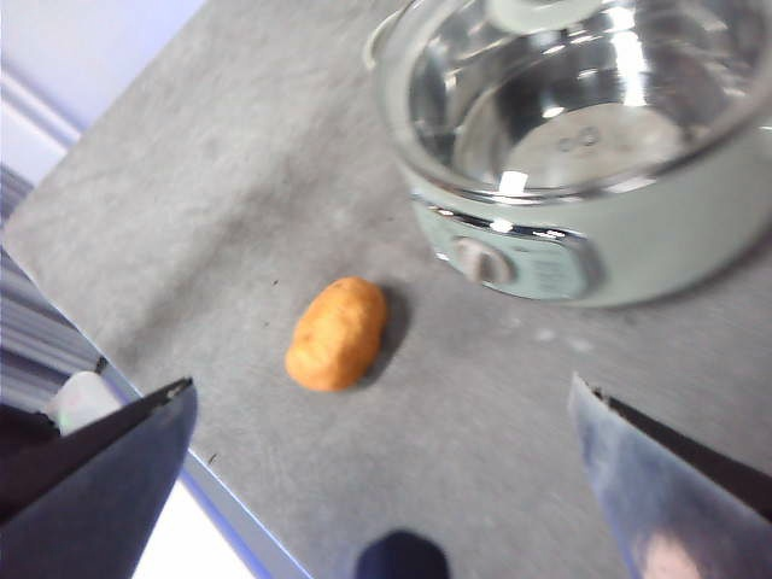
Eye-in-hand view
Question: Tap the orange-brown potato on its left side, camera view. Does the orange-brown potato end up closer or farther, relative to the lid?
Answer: closer

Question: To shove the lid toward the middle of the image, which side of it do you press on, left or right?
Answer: right

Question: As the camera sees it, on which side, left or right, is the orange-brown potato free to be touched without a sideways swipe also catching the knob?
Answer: left

